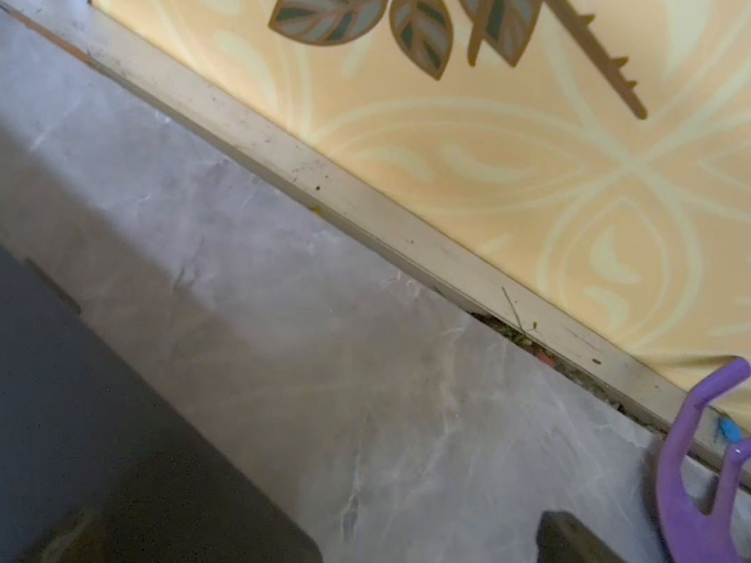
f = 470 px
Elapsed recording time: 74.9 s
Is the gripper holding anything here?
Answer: It doesn't appear to be holding anything that can be seen in this view.
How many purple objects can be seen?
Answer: One.
What lateral and vertical jog brings the TCP onto the line toward the spot @ <713, 536>? Report lengths in inches. Return JSON. Count right and down as positive.
Answer: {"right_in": 6.5, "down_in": 3.5}
how far till the fingertips are even with the spot @ <713, 536>
Report lengths in inches. Return JSON.
Answer: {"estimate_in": 2.6}
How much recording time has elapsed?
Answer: The elapsed recording time is 74.9 seconds.
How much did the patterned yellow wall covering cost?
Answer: Can't tell from the photo.
